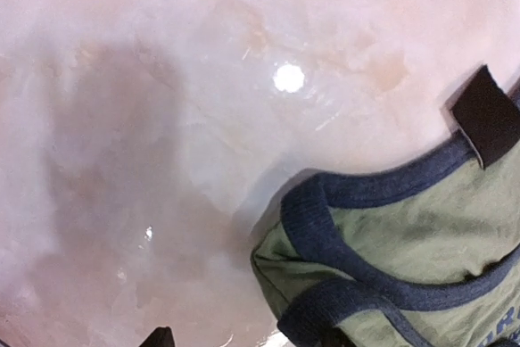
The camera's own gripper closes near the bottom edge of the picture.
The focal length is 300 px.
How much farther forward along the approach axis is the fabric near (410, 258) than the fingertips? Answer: 1.6 inches.
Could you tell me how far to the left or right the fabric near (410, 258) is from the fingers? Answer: My estimate is 3.1 inches right.
